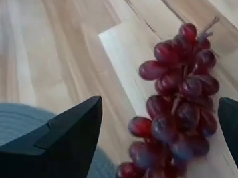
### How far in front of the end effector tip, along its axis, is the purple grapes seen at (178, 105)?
Around 4.3cm.

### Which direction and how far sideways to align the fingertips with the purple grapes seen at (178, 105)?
Right: 1.4cm.

